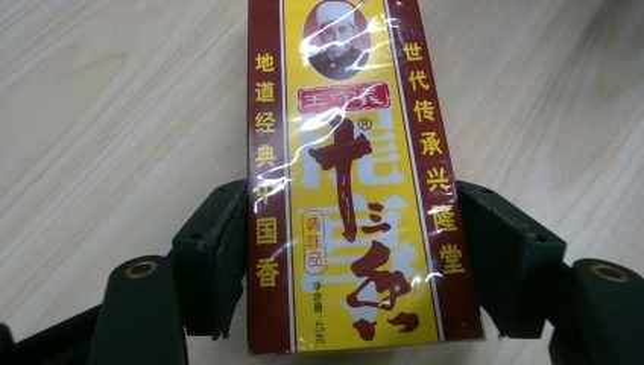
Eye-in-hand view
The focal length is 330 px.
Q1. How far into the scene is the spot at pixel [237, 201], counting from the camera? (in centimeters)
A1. 7.8

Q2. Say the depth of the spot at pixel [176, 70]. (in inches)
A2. 5.3

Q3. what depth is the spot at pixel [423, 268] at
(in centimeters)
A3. 7.5

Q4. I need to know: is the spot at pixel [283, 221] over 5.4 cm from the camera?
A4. Yep.

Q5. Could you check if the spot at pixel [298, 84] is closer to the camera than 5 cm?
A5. Nope.

